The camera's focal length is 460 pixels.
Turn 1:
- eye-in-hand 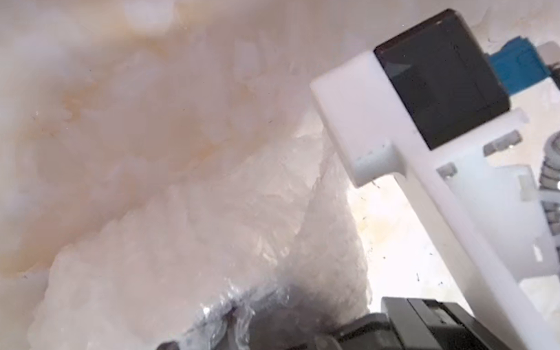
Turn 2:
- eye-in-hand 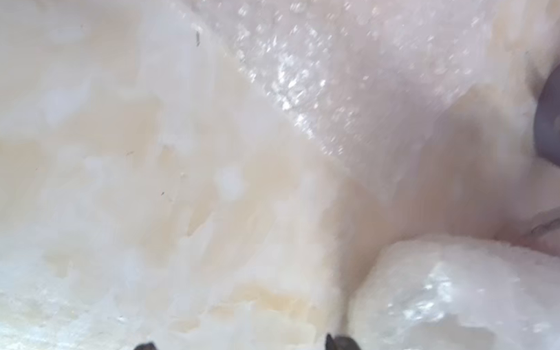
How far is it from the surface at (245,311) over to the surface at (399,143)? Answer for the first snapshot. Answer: Somewhere around 62 mm.
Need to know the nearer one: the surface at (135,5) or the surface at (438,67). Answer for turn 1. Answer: The surface at (438,67) sits closer.
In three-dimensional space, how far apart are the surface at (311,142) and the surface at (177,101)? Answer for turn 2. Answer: About 72 mm.
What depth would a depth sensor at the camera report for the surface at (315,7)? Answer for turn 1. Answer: The surface at (315,7) sits about 214 mm away.
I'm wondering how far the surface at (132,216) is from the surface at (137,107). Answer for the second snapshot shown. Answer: ~39 mm
